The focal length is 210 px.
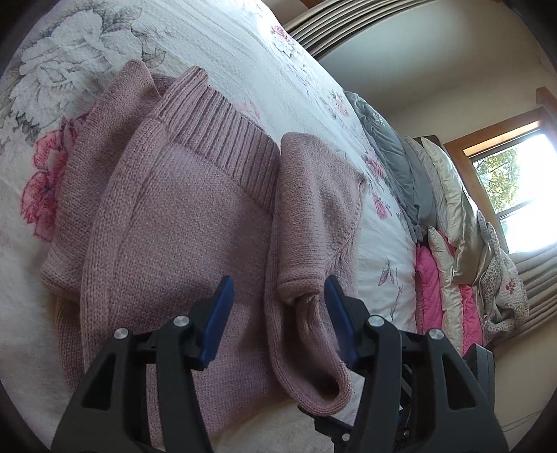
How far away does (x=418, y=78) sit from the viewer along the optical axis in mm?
1294

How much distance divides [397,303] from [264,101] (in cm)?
57.9

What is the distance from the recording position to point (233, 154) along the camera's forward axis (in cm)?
15.7

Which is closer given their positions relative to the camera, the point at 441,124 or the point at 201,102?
the point at 201,102

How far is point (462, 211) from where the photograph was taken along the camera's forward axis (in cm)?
73.8

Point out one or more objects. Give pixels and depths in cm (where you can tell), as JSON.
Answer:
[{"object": "window", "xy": [518, 194]}, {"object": "ribbed hem", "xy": [226, 129], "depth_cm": 15.5}, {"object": "sweater", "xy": [180, 222], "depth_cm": 12.1}, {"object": "flowered bedspread", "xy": [216, 45]}, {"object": "sleeve", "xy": [306, 285], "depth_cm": 13.1}]

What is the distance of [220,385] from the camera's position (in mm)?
105

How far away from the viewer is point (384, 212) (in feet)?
1.794

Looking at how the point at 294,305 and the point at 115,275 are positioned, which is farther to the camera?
the point at 294,305

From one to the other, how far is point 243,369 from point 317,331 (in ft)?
0.189

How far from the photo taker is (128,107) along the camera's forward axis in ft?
0.310

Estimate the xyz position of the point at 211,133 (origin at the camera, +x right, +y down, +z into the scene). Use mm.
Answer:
(-51, -72, 142)

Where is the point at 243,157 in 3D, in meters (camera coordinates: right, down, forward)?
(-0.030, -0.058, 0.165)

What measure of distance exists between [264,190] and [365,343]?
143 millimetres

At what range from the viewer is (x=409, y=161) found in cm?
97.4

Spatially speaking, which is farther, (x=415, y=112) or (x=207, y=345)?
(x=415, y=112)

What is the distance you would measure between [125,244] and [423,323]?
3.413ft

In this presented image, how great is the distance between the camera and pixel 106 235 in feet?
0.252
